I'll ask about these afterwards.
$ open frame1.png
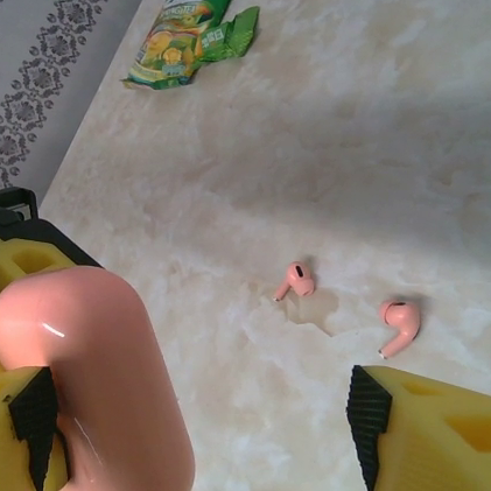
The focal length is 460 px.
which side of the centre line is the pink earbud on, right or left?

right

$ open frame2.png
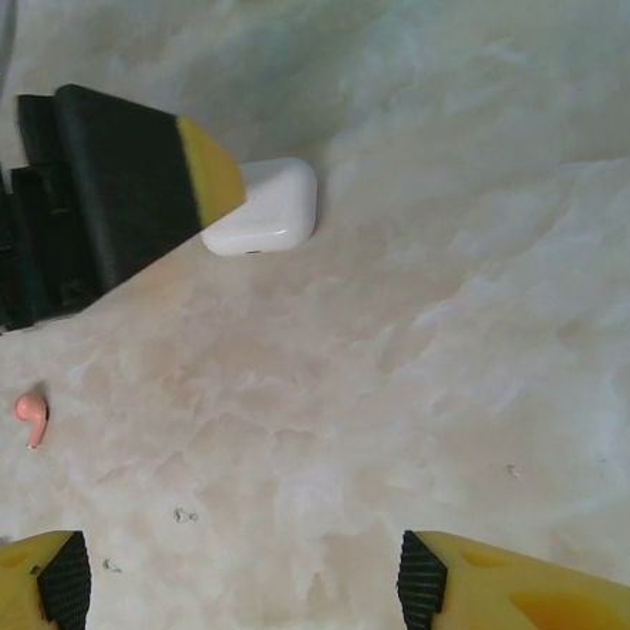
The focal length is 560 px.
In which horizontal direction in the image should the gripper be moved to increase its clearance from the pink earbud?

right

